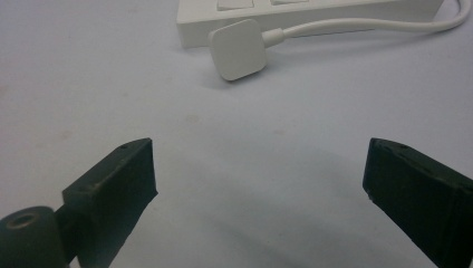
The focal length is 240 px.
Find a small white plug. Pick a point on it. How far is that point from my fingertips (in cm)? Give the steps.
Where the fingertips would meet: at (255, 147), depth ≈ 11.2 cm
Small white plug: at (237, 44), depth ≈ 16.7 cm
Forward = object depth - fingertip depth = 16.7 - 11.2 = 5.5 cm
Right of the fingertips ≈ -0.8 cm
Down from the fingertips ≈ -6.8 cm
Straight-line distance = sqrt(forward^2 + right^2 + down^2) = sqrt(5.5^2 + (-0.8)^2 + (-6.8)^2) = 8.8 cm
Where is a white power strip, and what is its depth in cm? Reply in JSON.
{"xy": [204, 15], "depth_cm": 19.7}
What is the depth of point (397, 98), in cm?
16.3
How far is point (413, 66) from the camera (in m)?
0.179
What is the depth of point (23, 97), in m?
0.194
